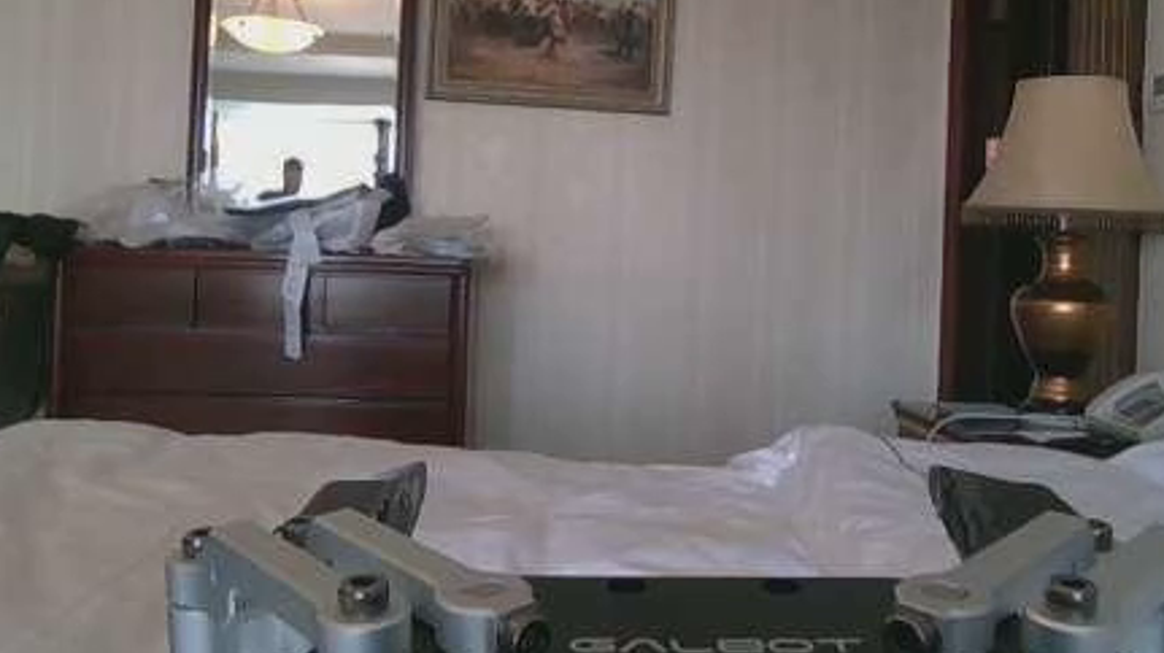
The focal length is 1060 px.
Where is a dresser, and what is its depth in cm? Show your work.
Location: (168, 335)
Edges: (54, 334), (467, 352)
Span in pixels = sqrt((467 - 54)^2 + (352 - 334)^2) = 413 px
Physical span ≈ 115.9 cm
Depth = focal length * physical span / span in pixels = 1060 * 115.9 / 413 = 297.5 cm
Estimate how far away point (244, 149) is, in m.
3.431
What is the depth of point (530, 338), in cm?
355.7
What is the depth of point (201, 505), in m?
1.158
